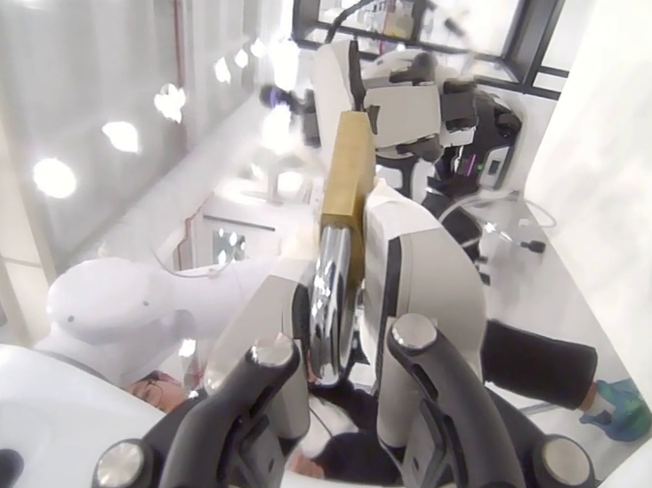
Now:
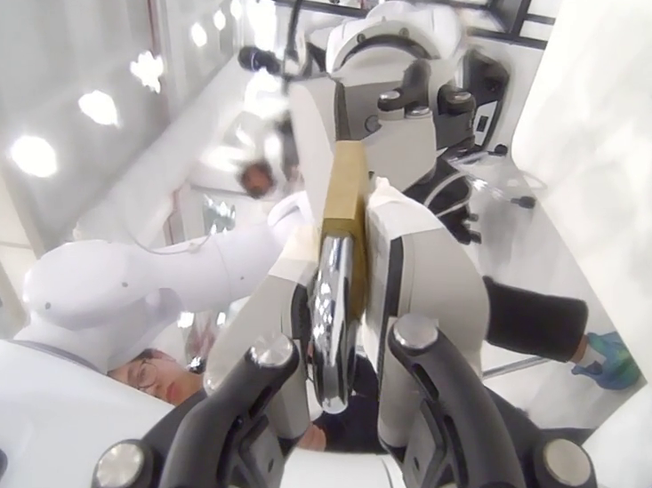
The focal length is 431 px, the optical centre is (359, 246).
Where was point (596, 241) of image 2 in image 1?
[607, 280]
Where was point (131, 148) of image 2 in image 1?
[148, 176]
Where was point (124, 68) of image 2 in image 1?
[148, 99]
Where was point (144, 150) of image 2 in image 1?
[160, 178]
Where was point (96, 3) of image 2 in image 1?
[126, 36]
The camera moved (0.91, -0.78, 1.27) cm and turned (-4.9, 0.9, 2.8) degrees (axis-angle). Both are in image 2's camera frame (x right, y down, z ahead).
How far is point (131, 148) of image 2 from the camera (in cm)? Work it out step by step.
Match in image 1: (148, 176)
Lens distortion: small
Without the rotation = (148, 176) rotated by (4.9, -0.9, -2.8) degrees = (132, 148)
Parallax in x = 132 - 131 = 1 px, too small to triangulate
Depth: about 498.3 cm
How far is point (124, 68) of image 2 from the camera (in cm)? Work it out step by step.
Match in image 1: (148, 99)
Lens distortion: too large to triangulate
Depth: about 464.5 cm
